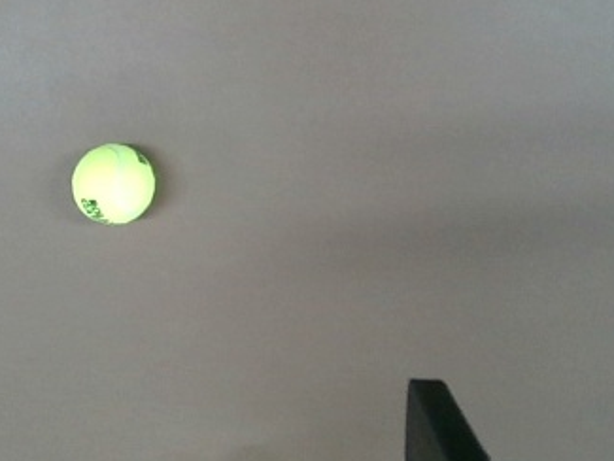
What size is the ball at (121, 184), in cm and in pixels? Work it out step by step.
Real span ≈ 6.7 cm
Endpoints: (72, 184), (153, 184)
Span in the image = 153 - 72 = 81 px
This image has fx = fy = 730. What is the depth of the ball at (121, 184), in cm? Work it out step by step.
Distance = focal length · real span / span in the image = 730 · 6.7 / 81 = 60.4 cm
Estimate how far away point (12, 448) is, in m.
0.672
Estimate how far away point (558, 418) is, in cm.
66.8
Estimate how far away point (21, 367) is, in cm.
66.6
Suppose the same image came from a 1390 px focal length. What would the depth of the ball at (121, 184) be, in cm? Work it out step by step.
Distance = focal length · real span / span in the image = 1390 · 6.7 / 81 = 115.0 cm
